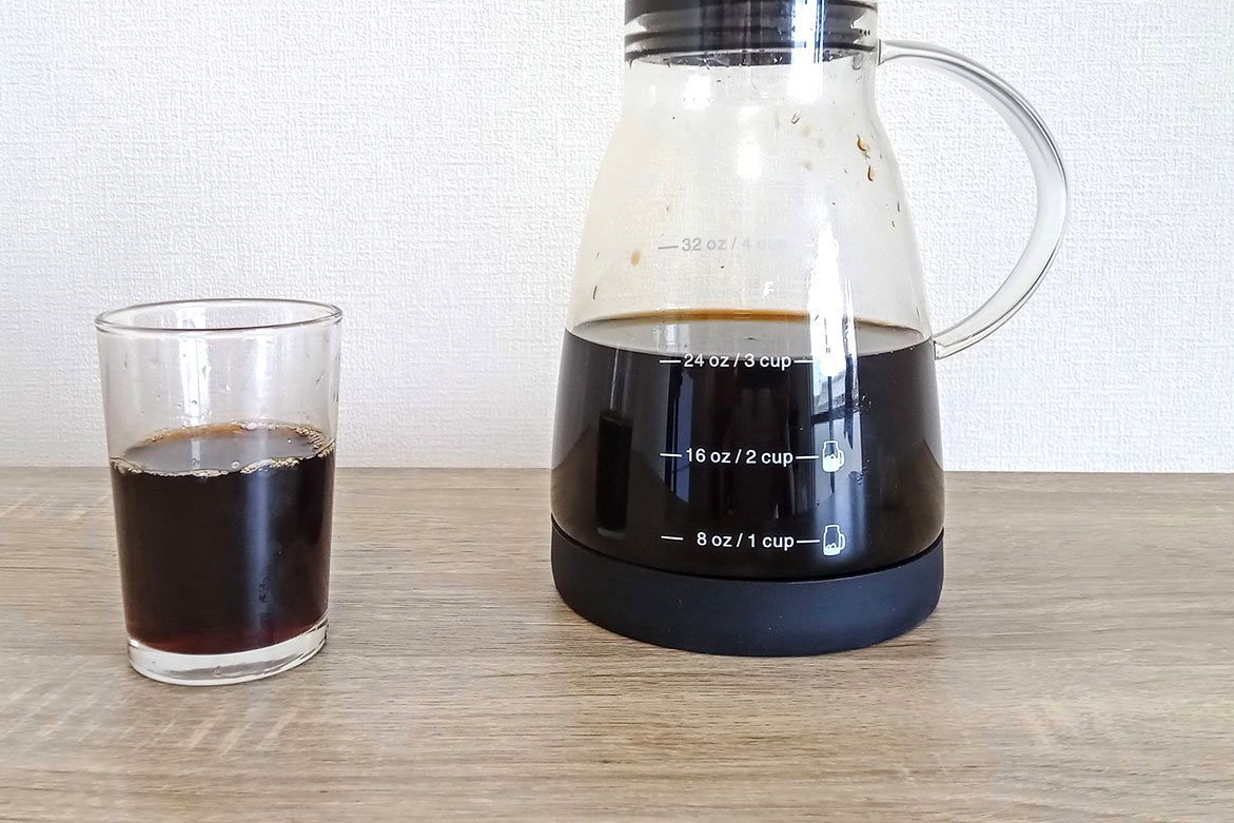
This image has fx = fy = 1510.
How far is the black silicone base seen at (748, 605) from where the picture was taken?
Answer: 42.8 cm
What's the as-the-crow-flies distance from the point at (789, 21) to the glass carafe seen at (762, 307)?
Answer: 8.4 cm
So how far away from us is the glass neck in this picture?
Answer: 42.7 cm
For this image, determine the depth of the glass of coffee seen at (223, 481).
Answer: 41.1 cm
